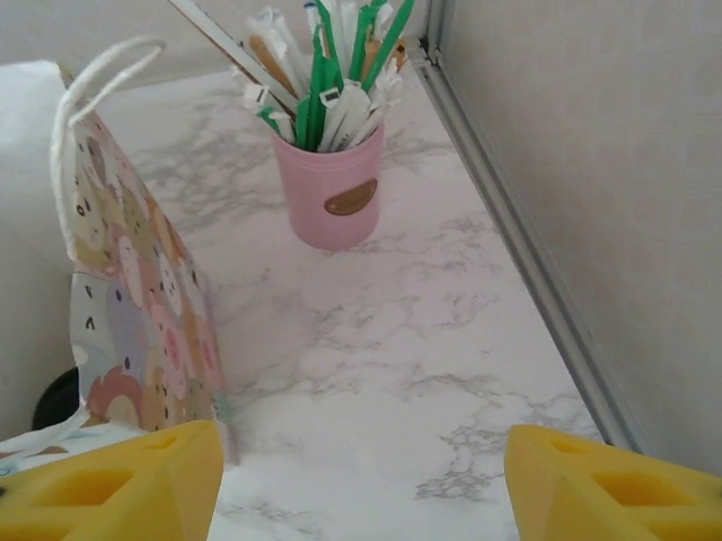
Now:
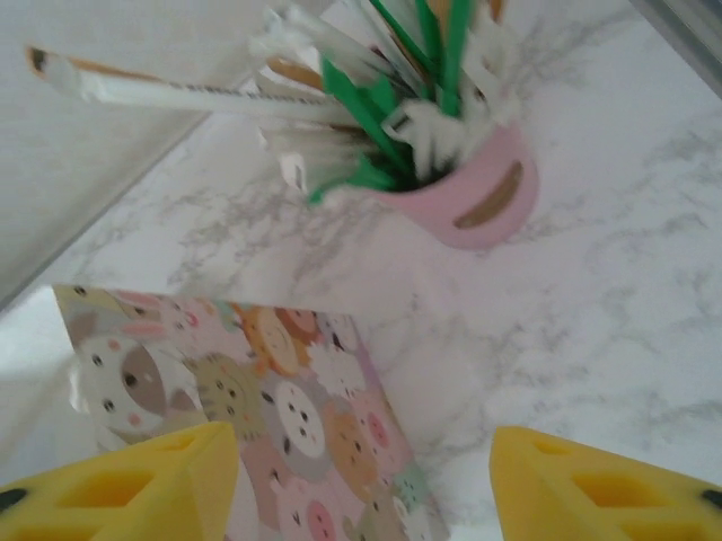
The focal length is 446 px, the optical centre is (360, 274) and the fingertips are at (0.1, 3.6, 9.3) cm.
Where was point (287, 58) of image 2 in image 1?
[264, 41]
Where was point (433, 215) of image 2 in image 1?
[315, 187]
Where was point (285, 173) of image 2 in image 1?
[248, 93]
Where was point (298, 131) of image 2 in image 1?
[262, 78]
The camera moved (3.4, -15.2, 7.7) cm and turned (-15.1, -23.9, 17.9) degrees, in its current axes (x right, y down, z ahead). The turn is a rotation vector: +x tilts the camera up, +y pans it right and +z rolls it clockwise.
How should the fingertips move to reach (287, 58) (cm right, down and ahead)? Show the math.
In image 1: (264, 41)
Lens distortion: small
Corrected for the turn = (264, 41) rotated by (15.1, 23.9, -17.9) degrees = (352, -102)
Shift in y = -102 - 58 = -160 px
Pixels from centre = -102 - 274 = -376 px
Depth = (focal length * move down - pixels from centre * move ahead) / shift = (446 * (-15.2) - (-376) * 7.7) / (-160) = (-6779.2 - (-2895.2)) / (-160) = -3884 / (-160) = 24.3 cm
Right of the camera ~ -4.0 cm
Down from the camera ~ -11.9 cm
Offset = (right, down, depth) - fingertips = (-4.0, -11.9, 24.3) - (0.1, 3.6, 9.3) = (-4.1, -15.5, 15.0) cm
Between the fingers? no
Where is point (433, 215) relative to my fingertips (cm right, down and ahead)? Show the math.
In image 1: (315, 187)
Lens distortion: small
Corrected for the turn = (315, 187) rotated by (15.1, 23.9, -17.9) degrees = (459, 40)
Shift in y = 40 - 215 = -175 px
Pixels from centre = 40 - 274 = -234 px
Depth = (focal length * move down - pixels from centre * move ahead) / shift = (446 * (-15.2) - (-234) * 7.7) / (-175) = (-6779.2 - (-1801.8)) / (-175) = -4977.4 / (-175) = 28.4 cm
Right of the camera = (x - centre x) * depth / focal length = (433 - 360) * 28.4 / 446 = 4.6 cm
Down from the camera = (y - centre y) * depth / focal length = (215 - 274) * 28.4 / 446 = -3.8 cm
Offset = (right, down, depth) - fingertips = (4.6, -3.8, 28.4) - (0.1, 3.6, 9.3) = (4.5, -7.4, 19.1) cm
Between the fingers? no
